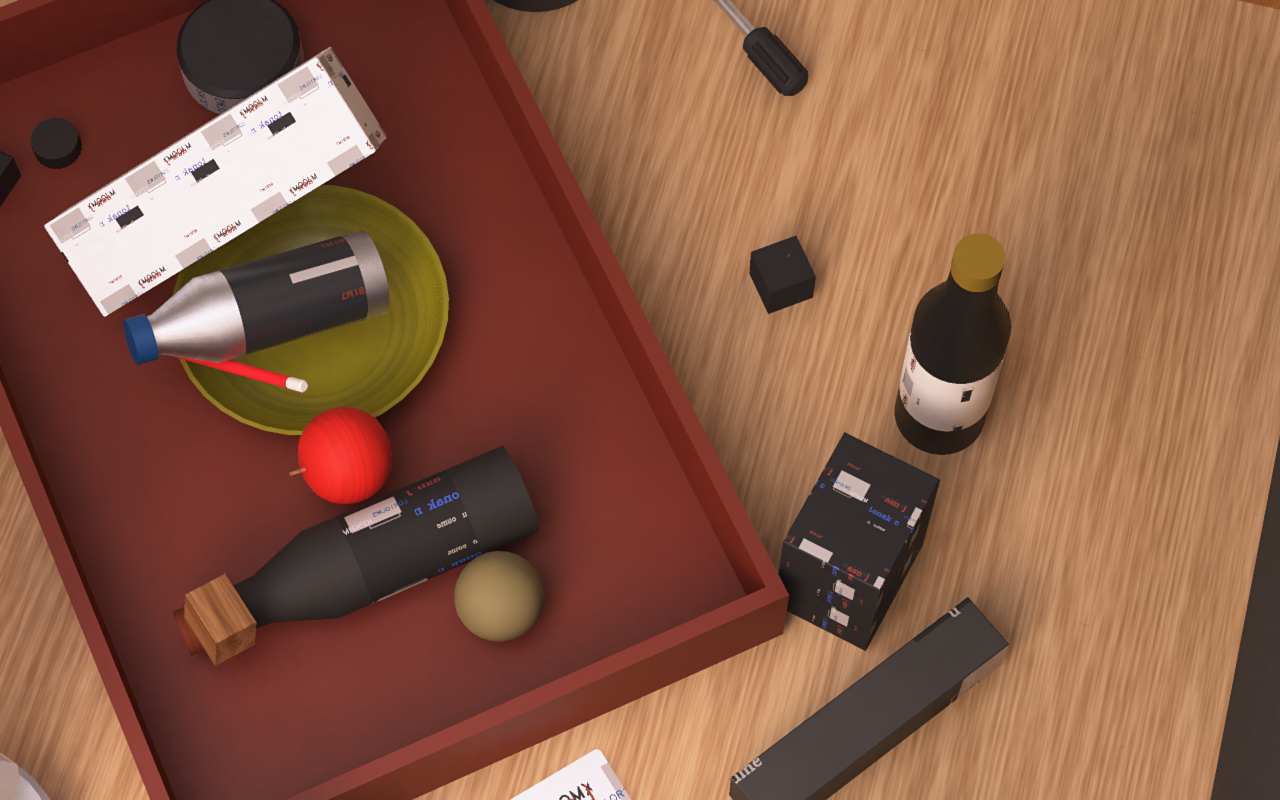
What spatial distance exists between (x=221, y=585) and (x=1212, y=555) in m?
0.631

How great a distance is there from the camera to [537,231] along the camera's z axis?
6.003 ft

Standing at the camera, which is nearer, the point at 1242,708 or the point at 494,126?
the point at 1242,708

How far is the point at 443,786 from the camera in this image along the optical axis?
1.679 meters

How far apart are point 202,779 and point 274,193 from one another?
14.57 inches

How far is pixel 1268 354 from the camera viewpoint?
1795 mm

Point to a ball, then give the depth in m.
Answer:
(499, 596), 1.668 m

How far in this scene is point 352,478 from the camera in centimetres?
168.3

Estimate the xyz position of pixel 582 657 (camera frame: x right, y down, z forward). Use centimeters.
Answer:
(-3.6, 16.3, 170.9)

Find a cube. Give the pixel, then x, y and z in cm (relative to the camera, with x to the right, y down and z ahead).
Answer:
[782,274], at (9.4, -8.3, 178.3)

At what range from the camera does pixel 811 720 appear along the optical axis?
64.98 inches

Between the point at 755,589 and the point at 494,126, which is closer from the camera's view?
the point at 755,589

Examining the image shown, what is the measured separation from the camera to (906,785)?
5.508 ft

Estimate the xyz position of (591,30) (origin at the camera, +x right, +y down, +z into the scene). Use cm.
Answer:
(-3.4, -26.0, 189.6)

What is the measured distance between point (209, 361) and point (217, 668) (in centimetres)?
19.4

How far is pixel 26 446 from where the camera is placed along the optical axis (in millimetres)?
1690

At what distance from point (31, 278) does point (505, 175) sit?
32.7 centimetres

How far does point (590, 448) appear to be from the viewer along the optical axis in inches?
69.54
